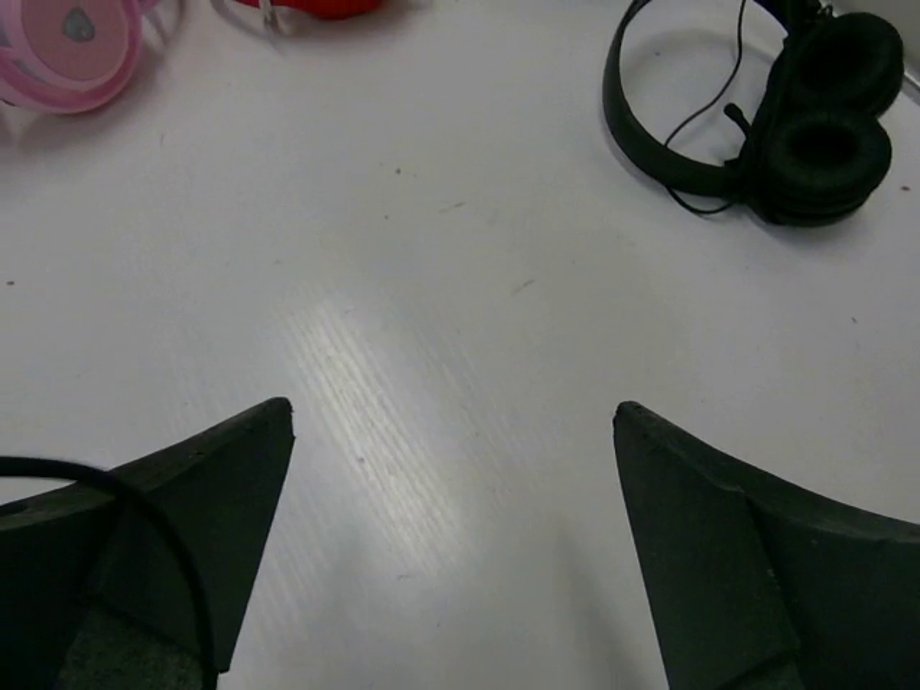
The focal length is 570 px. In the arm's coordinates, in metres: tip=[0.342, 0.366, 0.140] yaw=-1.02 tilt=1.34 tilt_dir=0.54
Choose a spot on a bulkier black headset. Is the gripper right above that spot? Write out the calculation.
Bulkier black headset: at (784, 122)
Spot straight below the gripper: (448, 503)
Error right in the picture ≈ 0.185 m
Error up in the picture ≈ 0.206 m
Picture right, in the arm's axes = (cos(yaw), sin(yaw)) = (cos(-1.02), sin(-1.02)) = (0.523, -0.852)
Picture up, in the arm's axes = (-sin(yaw), cos(yaw)) = (0.852, 0.523)
Move = error right × picture right + error up × picture up = 0.185 × (0.523, -0.852) + 0.206 × (0.852, 0.523) = (0.272, -0.050) m
Goal = tip + move = (0.342, 0.366) + (0.272, -0.050) = (0.614, 0.316) m
Length of the move = √(0.272² + (-0.050)²) = 0.277 m
Lined up (within 0.02 m)? 0.277 ≥ 0.02, so no
